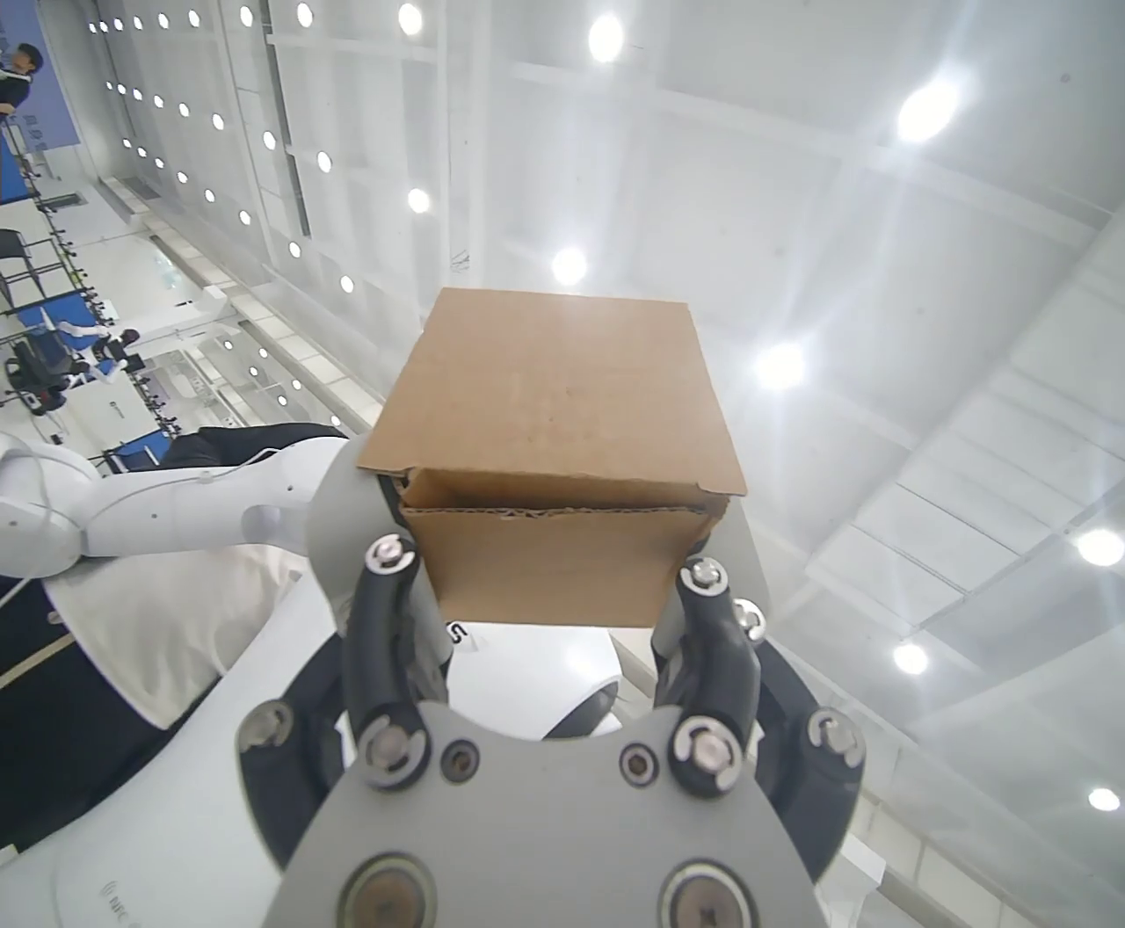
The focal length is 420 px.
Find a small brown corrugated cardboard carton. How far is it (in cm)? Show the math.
Position in the image: (552, 439)
Edges: (363, 450), (738, 467)
Span in pixels = sqrt((738 - 363)**2 + (467 - 450)**2) = 375 px
Physical span ~ 8.5 cm
Depth = focal length * physical span / span in pixels = 420 * 8.5 / 375 = 9.5 cm
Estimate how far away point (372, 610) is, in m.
0.078
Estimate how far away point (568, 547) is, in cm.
10.4
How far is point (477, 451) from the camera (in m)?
0.094
